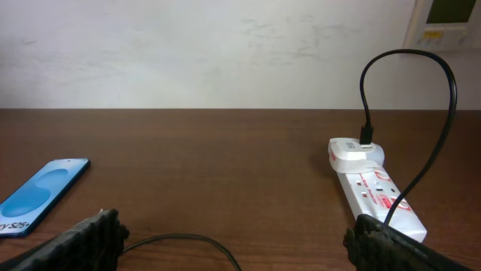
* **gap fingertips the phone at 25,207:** 38.0 cm.
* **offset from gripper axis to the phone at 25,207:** Left by 29.2 cm and down by 15.6 cm.
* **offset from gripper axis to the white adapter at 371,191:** Right by 17.3 cm and down by 12.7 cm.
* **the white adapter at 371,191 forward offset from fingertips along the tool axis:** 18.6 cm.
